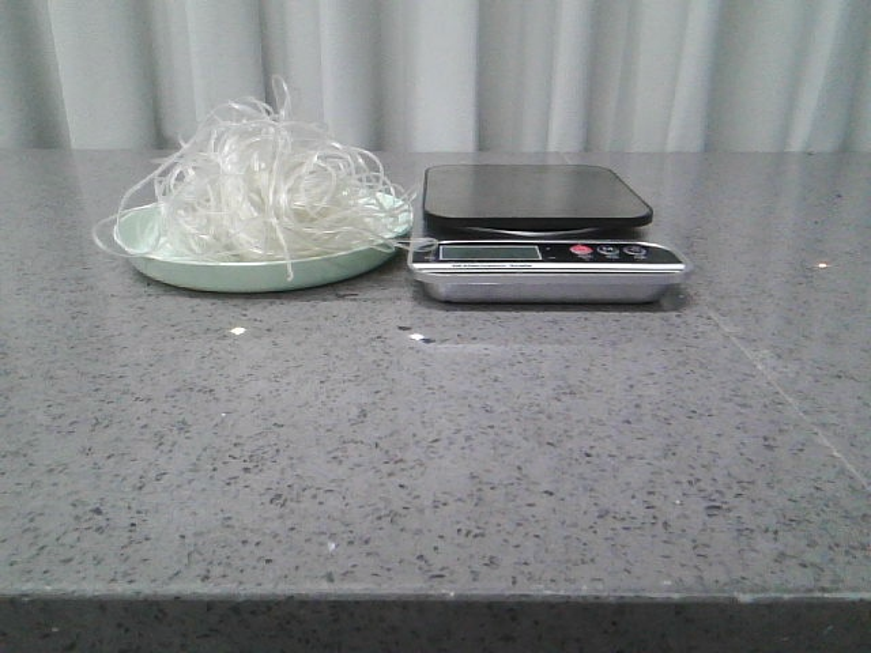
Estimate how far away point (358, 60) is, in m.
0.738
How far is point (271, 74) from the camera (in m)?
0.795
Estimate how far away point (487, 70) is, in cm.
79.9
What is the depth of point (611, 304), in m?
0.344
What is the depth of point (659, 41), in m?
0.778
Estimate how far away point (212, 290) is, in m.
0.356
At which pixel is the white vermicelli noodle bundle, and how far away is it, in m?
(316, 191), 0.349 m
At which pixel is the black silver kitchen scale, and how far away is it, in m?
(558, 233), 0.385 m
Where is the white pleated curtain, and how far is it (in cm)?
(441, 82), 74.3 cm
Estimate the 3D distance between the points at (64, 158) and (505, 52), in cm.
57.1
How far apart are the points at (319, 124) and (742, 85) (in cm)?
51.1
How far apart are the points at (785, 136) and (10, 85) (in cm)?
89.8
